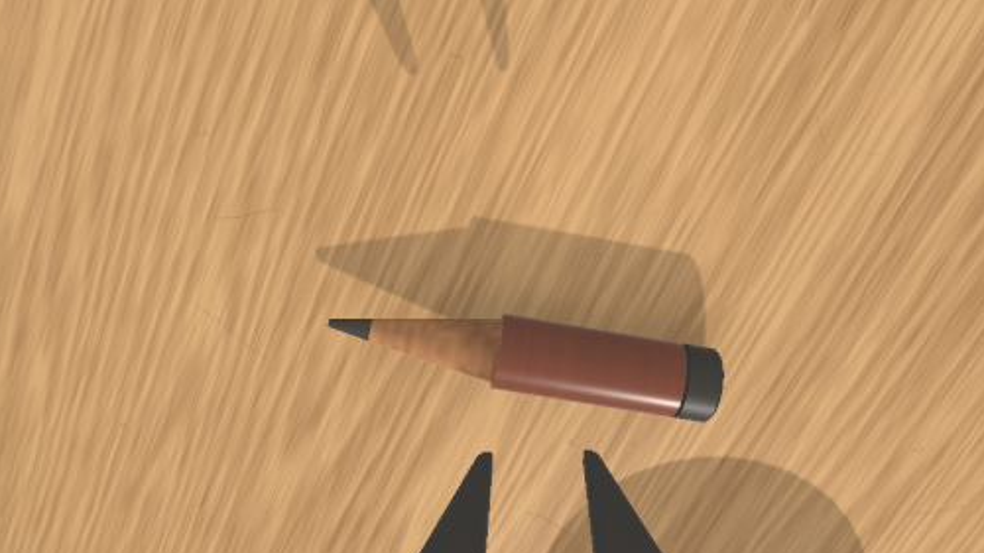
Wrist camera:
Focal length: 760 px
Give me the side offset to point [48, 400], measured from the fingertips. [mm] left: 122
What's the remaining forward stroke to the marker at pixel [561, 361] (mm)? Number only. 29
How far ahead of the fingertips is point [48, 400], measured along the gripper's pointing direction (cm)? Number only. 4.3
